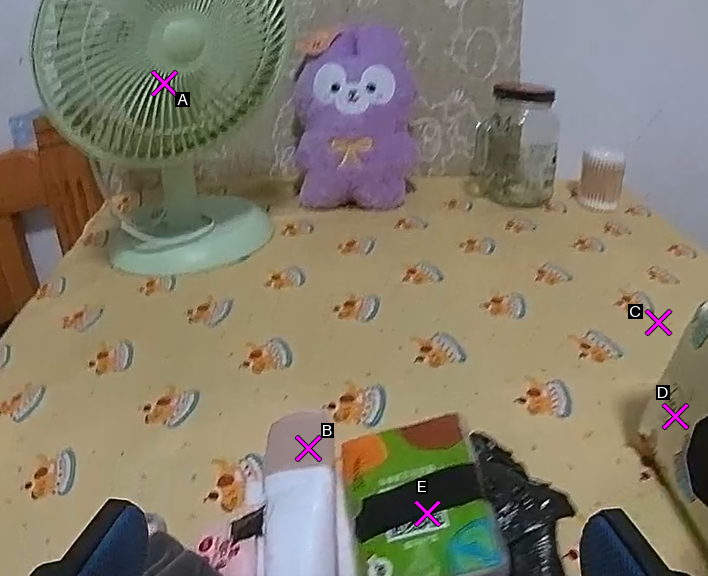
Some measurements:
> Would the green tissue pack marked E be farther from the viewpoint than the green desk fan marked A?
nope
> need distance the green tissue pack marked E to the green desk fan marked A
around 34.9 cm
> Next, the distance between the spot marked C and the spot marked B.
around 31.1 cm
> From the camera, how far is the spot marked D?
around 24.5 cm
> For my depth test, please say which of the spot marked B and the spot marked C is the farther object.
the spot marked C
